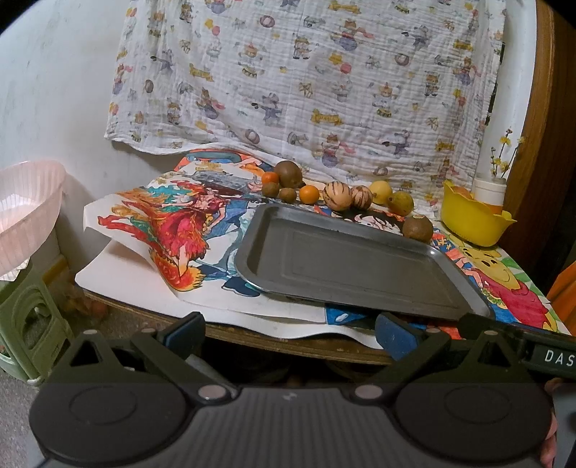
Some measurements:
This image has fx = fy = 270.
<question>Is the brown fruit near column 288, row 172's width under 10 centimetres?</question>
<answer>Yes.</answer>
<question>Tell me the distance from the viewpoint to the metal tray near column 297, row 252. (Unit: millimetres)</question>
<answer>About 304 millimetres.</answer>
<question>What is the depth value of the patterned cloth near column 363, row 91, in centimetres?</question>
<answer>About 50.5 centimetres.</answer>
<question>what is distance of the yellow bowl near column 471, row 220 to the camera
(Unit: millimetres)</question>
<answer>About 487 millimetres.</answer>
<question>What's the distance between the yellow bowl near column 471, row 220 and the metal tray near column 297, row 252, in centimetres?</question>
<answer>About 43.5 centimetres.</answer>
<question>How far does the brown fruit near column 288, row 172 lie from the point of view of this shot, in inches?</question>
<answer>About 19.6 inches.</answer>
